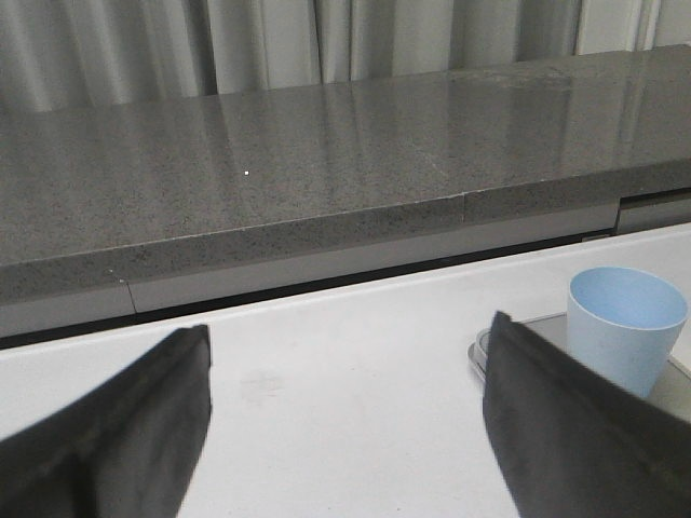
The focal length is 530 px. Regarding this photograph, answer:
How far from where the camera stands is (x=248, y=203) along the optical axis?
1.961 ft

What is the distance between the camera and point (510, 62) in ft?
3.961

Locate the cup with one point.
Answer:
(625, 324)

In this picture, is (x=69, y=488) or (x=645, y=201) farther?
(x=645, y=201)

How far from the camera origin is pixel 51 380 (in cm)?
50.2

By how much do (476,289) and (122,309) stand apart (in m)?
0.385

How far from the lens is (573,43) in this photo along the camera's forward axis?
4.030ft

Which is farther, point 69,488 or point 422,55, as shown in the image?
point 422,55

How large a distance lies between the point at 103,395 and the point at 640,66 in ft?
4.090

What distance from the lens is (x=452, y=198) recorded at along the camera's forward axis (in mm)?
587

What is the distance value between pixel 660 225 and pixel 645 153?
10.3cm

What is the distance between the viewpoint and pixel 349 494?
0.383 metres

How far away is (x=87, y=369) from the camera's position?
513 millimetres

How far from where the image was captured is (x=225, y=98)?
3.466 feet

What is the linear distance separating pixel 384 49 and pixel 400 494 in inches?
38.40

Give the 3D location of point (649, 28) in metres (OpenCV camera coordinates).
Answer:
(0.691, -0.471, 1.217)

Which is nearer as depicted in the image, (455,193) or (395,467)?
(395,467)

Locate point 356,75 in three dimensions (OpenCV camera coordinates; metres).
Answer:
(0.022, -0.341, 1.131)
